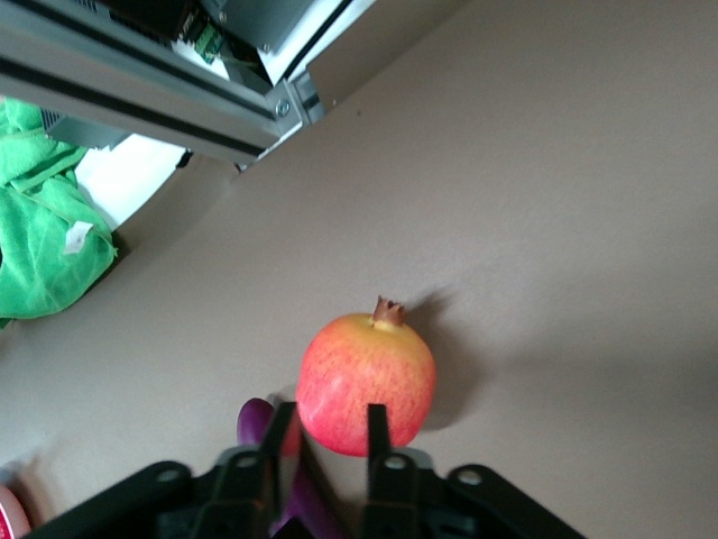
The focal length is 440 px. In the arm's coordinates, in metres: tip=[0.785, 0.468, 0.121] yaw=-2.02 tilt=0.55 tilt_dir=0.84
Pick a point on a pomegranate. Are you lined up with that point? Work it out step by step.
Pomegranate: pixel (365, 359)
Going straight down, the gripper lands at: (389, 399)
Gap right in the image ≈ -0.011 m
Gap up in the image ≈ 0.018 m
Image right, in the arm's axes = (cos(yaw), sin(yaw)) = (cos(-2.02), sin(-2.02)) = (-0.434, -0.901)
Image up, in the arm's axes = (-sin(yaw), cos(yaw)) = (0.901, -0.434)
Move = gap right × image right + gap up × image up = -0.011 × (-0.434, -0.901) + 0.018 × (0.901, -0.434) = (0.021, 0.002) m
Target = tip + move = (0.785, 0.468) + (0.021, 0.002) = (0.806, 0.470) m
Distance to move = √(0.021² + 0.002²) = 0.021 m
Lined up (within 0.02 m)? 0.021 ≥ 0.02, so no
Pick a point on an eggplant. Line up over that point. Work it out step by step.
Eggplant: pixel (307, 505)
Going straight down, the gripper lands at: (389, 399)
Gap right in the image ≈ -0.078 m
Gap up in the image ≈ -0.087 m
Image right, in the arm's axes = (cos(yaw), sin(yaw)) = (cos(-2.02), sin(-2.02)) = (-0.434, -0.901)
Image up, in the arm's axes = (-sin(yaw), cos(yaw)) = (0.901, -0.434)
Move = gap right × image right + gap up × image up = -0.078 × (-0.434, -0.901) + (-0.087) × (0.901, -0.434) = (-0.045, 0.108) m
Target = tip + move = (0.785, 0.468) + (-0.045, 0.108) = (0.740, 0.576) m
Distance to move = √((-0.045)² + 0.108²) = 0.117 m
Lined up to begin with (within 0.02 m)? 0.117 ≥ 0.02, so no
